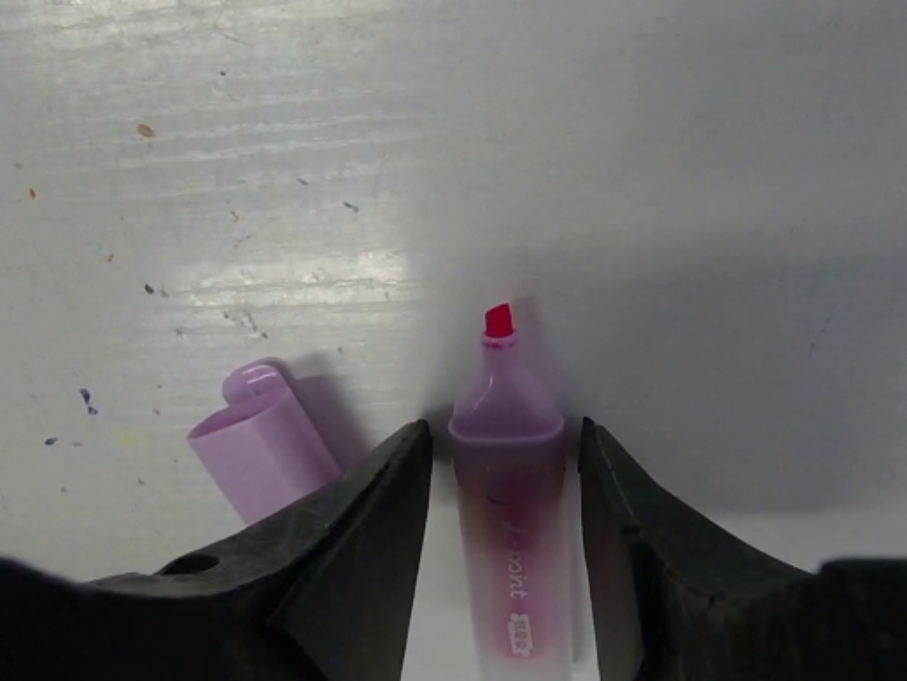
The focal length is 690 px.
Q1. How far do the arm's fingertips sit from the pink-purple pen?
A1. Around 2.0 cm.

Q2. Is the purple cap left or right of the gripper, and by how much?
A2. Left 4.6 cm.

